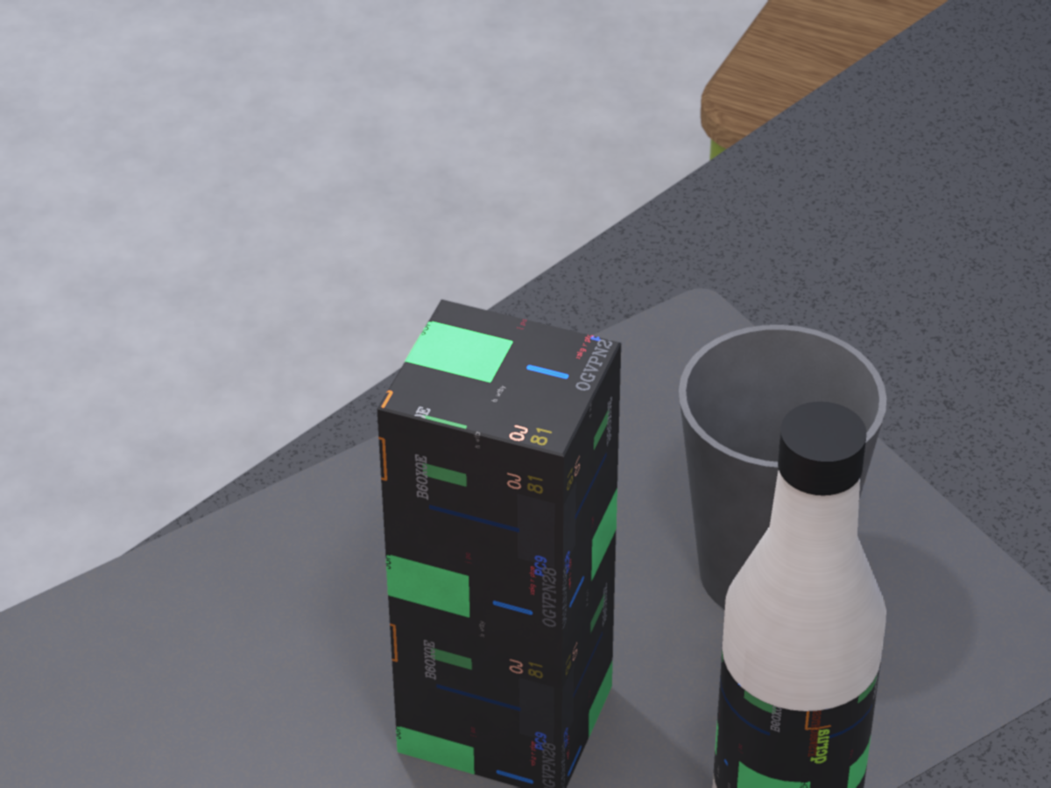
The surface at (582, 29) and the box @ (501, 542): which one is nearer to the camera? Answer in a sentence.
Answer:
The closer one is the box @ (501, 542).
The surface at (87, 308) and the bottle @ (803, 622): which one is nearer to the camera? Answer in a sentence.
Answer:
The closer one is the bottle @ (803, 622).
The surface at (271, 317) and the surface at (751, 500): which one is nearer to the camera? Answer in a sentence.
Answer:
The closer one is the surface at (751, 500).
The surface at (106, 432) and the surface at (836, 16): which one is nearer to the camera? Answer in a sentence.
Answer:
The closer one is the surface at (836, 16).
How far does the surface at (440, 763) lie from the point of view of this shot? Tell me briefly.
Answer:
1.12 meters from the camera.
Distance, the bottle @ (803, 622) to the box @ (501, 542)? Tell me briefly.
Answer:
Looks like 0.12 meters.
